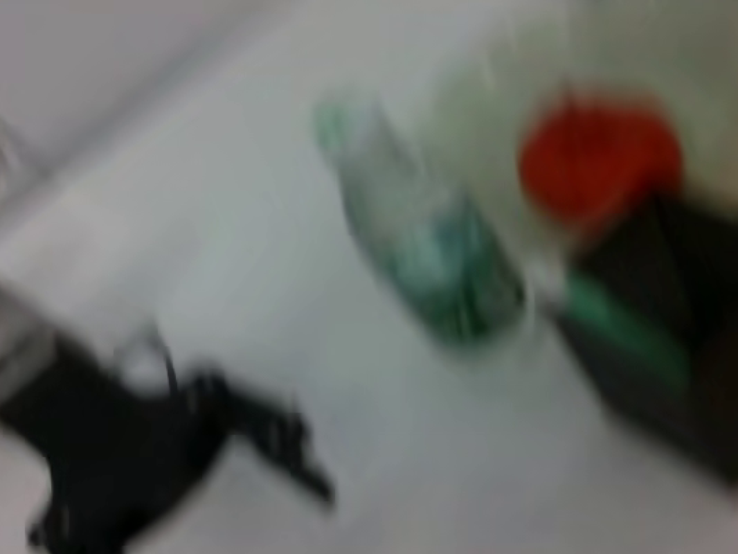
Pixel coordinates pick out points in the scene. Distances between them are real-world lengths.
The straight-line distance between the spot at pixel [533, 79] and the spot at pixel [468, 171] is 0.080 m.
The straight-line distance between the spot at pixel [706, 486] and the spot at pixel [308, 97] is 0.492 m.
The straight-line distance between the spot at pixel [447, 304] and the spot at pixel [263, 157] is 0.354 m.
